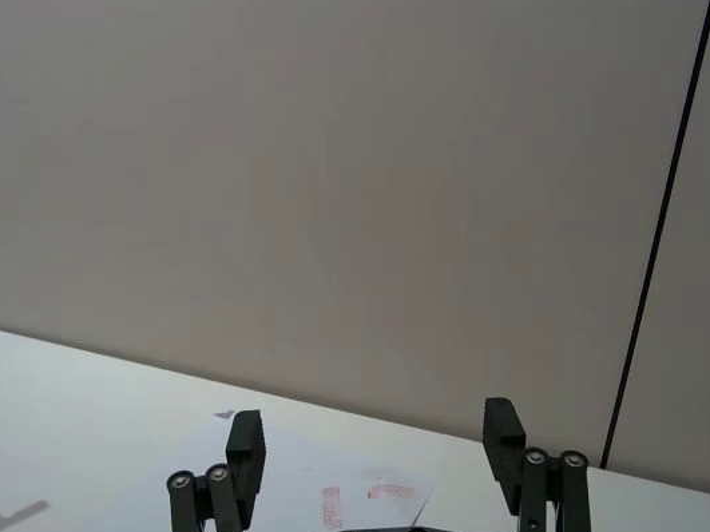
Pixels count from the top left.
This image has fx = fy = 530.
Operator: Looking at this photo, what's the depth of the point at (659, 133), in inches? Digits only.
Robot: 15.1
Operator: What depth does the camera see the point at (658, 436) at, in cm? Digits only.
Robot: 43.2
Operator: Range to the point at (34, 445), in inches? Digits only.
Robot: 17.0
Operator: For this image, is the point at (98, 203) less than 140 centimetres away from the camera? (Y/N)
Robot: Y
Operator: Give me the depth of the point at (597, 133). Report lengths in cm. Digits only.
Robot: 39.8
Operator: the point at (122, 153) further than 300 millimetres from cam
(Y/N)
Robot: Y
